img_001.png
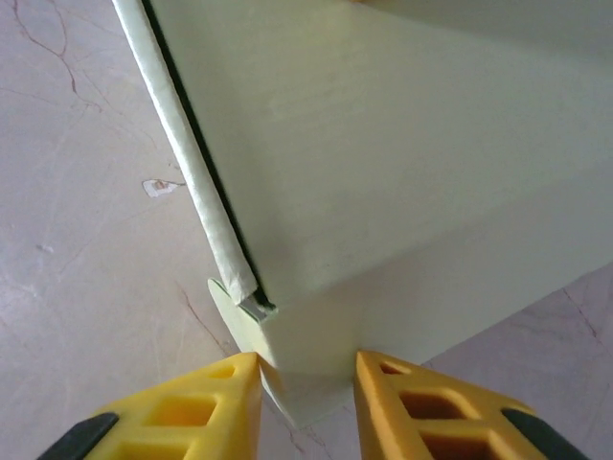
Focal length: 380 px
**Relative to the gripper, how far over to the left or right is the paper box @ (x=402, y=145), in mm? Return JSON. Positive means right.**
{"right_mm": 20}

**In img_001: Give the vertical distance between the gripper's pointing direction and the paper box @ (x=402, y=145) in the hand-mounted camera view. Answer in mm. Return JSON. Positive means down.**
{"down_mm": -53}

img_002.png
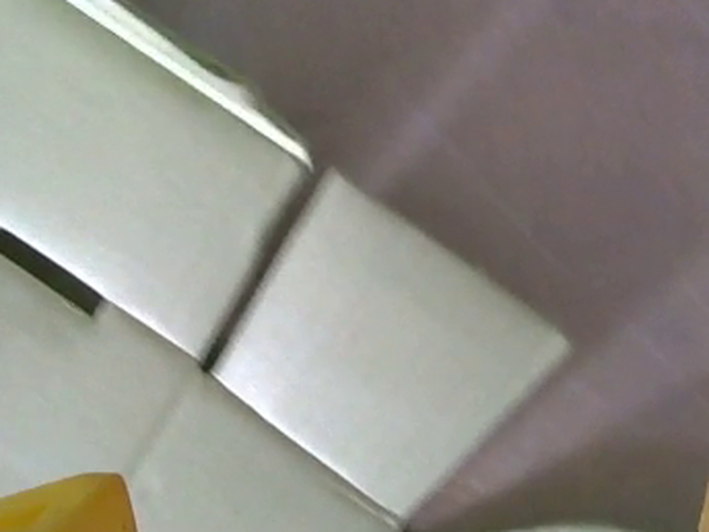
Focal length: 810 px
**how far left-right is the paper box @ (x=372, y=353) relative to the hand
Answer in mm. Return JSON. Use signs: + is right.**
{"right_mm": -6}

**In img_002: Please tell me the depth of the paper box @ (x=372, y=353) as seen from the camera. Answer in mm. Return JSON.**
{"estimate_mm": 119}

